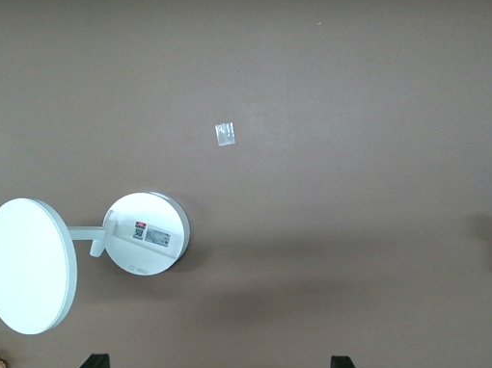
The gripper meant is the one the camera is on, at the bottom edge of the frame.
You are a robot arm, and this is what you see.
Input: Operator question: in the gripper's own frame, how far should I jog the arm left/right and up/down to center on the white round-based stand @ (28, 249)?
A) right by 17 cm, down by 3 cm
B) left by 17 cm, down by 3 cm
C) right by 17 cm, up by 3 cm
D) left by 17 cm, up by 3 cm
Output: D
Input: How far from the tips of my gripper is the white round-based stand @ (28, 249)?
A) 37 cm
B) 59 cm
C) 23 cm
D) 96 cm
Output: C
